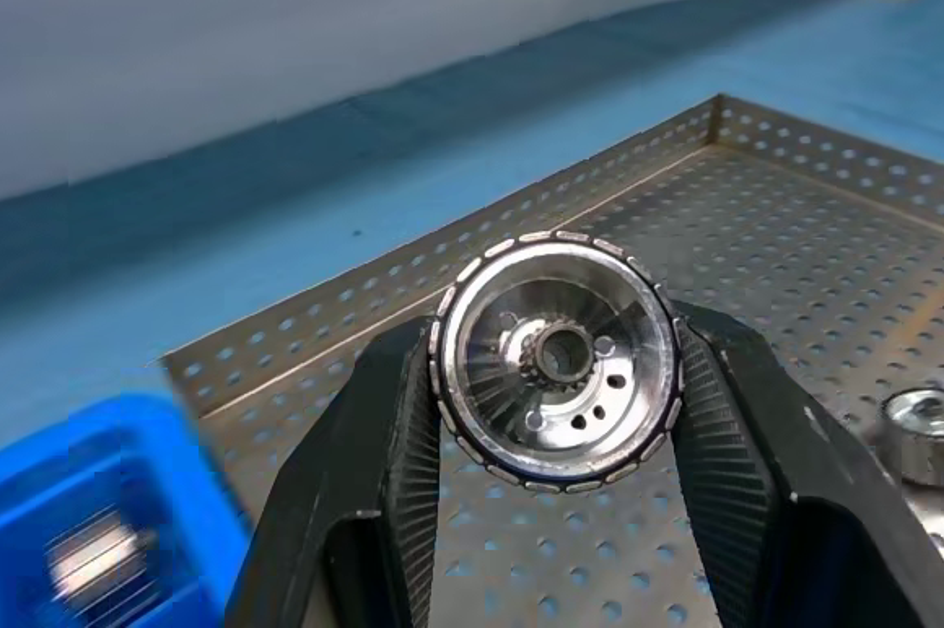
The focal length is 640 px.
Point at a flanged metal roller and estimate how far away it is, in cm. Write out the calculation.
Pixel: (555, 358)
Endpoints: (529, 234), (578, 490)
Apparent size = sqrt((578 - 529)^2 + (490 - 234)^2) = 261 px
Real size ≈ 3.5 cm
Distance = focal length * real size / apparent size = 640 * 3.5 / 261 = 8.6 cm
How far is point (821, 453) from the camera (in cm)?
6.2
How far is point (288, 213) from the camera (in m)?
0.435
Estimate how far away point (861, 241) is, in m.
0.384
